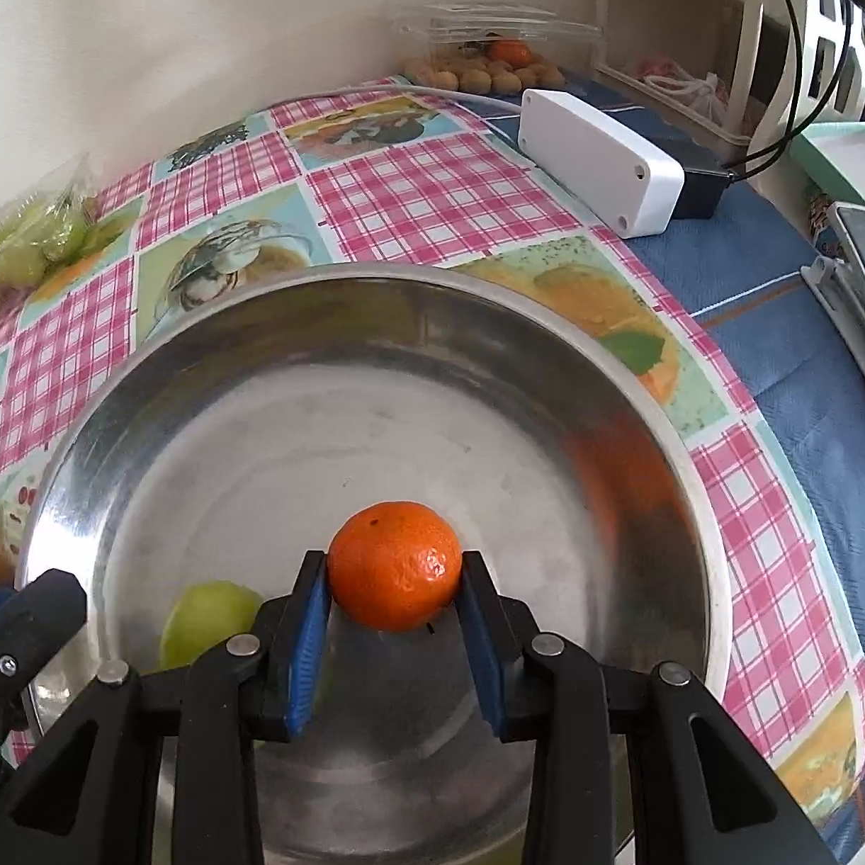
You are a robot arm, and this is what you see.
Operator: Picture this frame reflected across its horizontal center line. On which side of the green fruit at 218,610, left or right, does the orange at 395,555 land?
Robot: right
Operator: If the wrist camera were aimed at the orange at 395,555, which way should it pan to aim at the green fruit at 218,610, left or right?
Robot: left
Operator: Would turning the camera to the right make the steel bowl at 297,402 drift toward the edge of the frame?
Robot: yes
